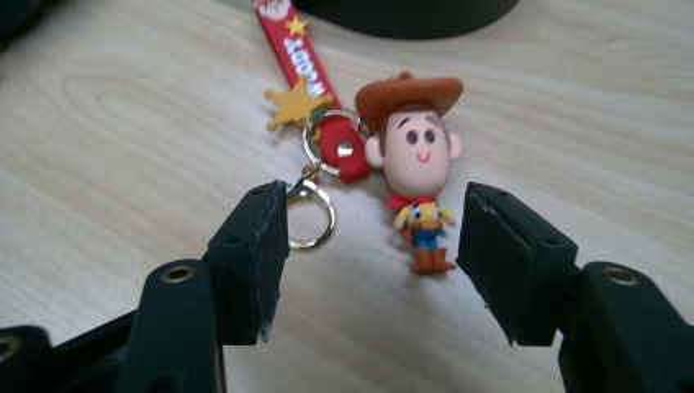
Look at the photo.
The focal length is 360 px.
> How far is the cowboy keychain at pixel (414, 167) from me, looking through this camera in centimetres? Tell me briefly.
12.2 centimeters or so.
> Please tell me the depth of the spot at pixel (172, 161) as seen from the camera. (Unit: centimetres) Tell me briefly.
I'd estimate 14.5 centimeters.
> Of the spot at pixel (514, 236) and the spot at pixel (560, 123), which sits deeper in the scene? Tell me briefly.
The spot at pixel (560, 123) is further away.
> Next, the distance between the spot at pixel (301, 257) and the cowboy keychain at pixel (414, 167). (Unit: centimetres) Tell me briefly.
It comes to 5.1 centimeters.
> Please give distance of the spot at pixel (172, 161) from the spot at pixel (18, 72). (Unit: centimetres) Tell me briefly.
I get 9.4 centimeters.
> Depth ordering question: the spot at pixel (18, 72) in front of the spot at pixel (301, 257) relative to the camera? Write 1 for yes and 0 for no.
0
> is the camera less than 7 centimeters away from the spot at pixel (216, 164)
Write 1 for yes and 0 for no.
0
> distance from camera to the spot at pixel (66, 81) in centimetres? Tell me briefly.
Somewhere near 16.3 centimeters.
